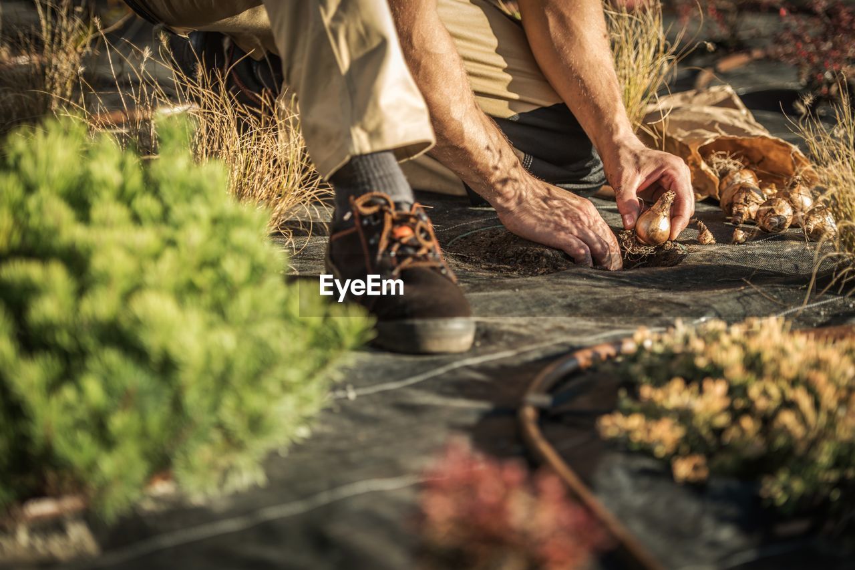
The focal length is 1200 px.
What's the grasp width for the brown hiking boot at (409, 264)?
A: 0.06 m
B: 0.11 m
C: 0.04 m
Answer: B
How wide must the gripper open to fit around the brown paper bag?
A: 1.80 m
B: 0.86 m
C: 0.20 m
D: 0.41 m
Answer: C
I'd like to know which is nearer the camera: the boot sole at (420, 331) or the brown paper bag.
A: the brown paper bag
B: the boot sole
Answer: B
